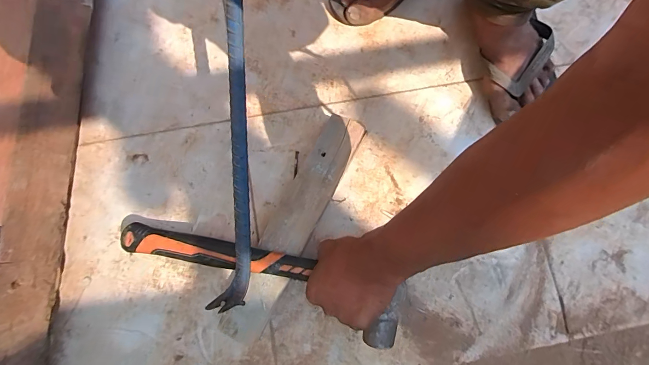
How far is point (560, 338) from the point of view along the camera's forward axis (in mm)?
466

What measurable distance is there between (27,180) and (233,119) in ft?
0.886

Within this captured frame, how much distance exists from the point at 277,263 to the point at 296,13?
1.335 ft

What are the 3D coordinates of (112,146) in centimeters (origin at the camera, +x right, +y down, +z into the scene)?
(-31.3, -5.4, 50.4)

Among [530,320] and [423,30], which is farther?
[423,30]

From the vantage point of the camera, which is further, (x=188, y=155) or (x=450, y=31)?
(x=450, y=31)

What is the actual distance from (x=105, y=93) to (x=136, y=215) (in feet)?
0.660

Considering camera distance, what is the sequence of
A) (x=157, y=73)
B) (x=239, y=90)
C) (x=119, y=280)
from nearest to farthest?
1. (x=239, y=90)
2. (x=119, y=280)
3. (x=157, y=73)

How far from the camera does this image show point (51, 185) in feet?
1.413

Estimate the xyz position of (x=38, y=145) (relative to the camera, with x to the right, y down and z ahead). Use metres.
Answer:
(-0.361, -0.047, 0.431)

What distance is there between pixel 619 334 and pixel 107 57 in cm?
85.4

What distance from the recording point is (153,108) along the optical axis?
20.60 inches

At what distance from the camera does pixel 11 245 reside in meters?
0.393

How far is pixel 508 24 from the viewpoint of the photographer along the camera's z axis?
18.91 inches

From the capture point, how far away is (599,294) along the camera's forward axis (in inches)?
18.94

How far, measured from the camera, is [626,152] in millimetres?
144

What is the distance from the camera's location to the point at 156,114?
0.521m

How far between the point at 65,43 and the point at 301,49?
33.0 cm

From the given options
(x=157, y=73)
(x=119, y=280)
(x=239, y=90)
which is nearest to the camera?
(x=239, y=90)

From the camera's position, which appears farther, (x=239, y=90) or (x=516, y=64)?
(x=516, y=64)

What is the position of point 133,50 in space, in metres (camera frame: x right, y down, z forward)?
(-0.302, -0.208, 0.539)

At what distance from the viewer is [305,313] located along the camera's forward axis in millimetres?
462

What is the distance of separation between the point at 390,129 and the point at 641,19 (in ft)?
1.277
